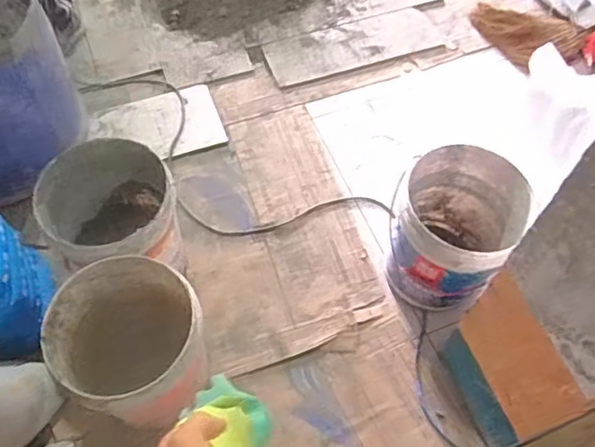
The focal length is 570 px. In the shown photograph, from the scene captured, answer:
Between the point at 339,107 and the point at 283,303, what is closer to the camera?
the point at 283,303

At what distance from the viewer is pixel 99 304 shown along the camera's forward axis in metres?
1.21

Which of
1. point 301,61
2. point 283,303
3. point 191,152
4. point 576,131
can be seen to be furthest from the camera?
point 301,61

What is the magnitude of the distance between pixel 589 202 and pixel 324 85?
123.0cm

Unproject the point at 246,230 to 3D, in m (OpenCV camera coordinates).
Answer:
(-0.144, 0.019, 1.593)

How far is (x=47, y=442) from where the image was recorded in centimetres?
128.2

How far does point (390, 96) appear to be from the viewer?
1848 mm

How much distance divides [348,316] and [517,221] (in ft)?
1.58

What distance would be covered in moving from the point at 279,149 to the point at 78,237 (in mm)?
639

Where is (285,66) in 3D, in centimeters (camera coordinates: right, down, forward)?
(-4.1, -52.1, 188.8)

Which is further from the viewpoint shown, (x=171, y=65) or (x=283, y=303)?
(x=171, y=65)

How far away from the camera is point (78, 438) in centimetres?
134.2

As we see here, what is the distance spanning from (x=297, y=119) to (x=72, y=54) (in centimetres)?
76.7

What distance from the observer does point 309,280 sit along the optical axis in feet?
4.99

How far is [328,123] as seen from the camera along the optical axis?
5.915 ft

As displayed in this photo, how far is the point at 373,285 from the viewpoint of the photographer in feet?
4.99

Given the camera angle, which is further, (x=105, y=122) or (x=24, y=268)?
(x=105, y=122)

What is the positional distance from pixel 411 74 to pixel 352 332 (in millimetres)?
920

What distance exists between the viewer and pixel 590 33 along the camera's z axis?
6.211ft

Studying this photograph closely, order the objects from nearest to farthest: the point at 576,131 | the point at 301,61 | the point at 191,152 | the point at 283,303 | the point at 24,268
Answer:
the point at 576,131 < the point at 24,268 < the point at 283,303 < the point at 191,152 < the point at 301,61

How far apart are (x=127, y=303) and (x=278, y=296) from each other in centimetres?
41.8

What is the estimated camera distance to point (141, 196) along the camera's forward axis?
58.65 inches

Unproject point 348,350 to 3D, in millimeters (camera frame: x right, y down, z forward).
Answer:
(128, 318, 1419)
